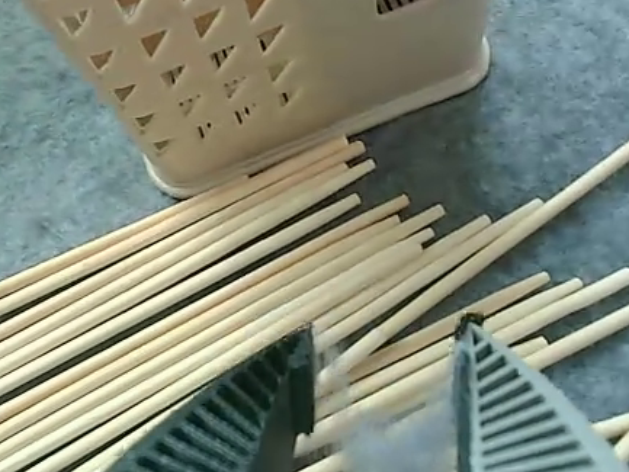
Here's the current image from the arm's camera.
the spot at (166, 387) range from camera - 22 centimeters
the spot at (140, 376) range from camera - 23 centimeters
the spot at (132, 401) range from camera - 22 centimeters
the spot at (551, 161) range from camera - 24 centimeters
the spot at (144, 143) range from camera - 23 centimeters
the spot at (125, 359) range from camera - 23 centimeters
